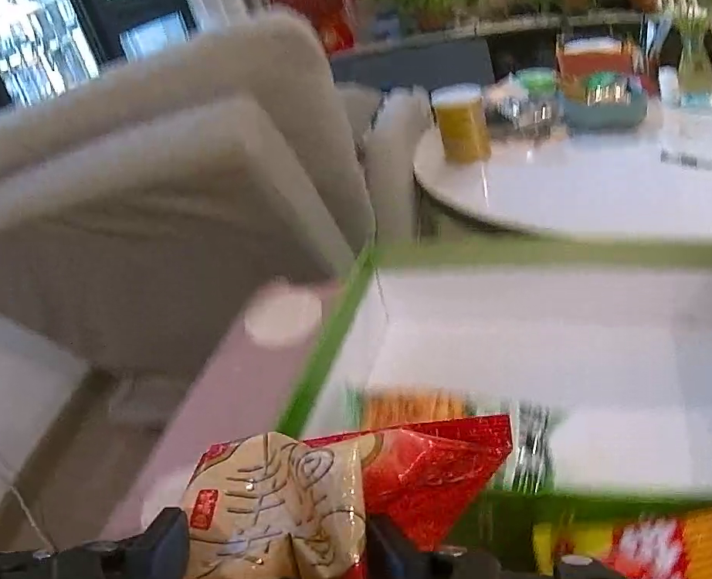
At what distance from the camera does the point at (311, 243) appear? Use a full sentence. In camera coordinates, the point at (311, 243) has a depth of 63.7 cm.
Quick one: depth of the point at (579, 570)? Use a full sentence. The estimated depth of the point at (579, 570) from the camera is 8.0 cm.
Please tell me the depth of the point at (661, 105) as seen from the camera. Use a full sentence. The point at (661, 105) appears at a camera distance of 105.9 cm.
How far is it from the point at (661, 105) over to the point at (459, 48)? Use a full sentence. The point at (661, 105) and the point at (459, 48) sit about 134.1 cm from each other.
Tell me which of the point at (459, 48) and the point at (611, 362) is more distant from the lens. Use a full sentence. Given the point at (459, 48) and the point at (611, 362), the farther one from the lens is the point at (459, 48).
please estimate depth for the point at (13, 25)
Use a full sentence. The range from the camera to the point at (13, 25) is 137.0 cm.
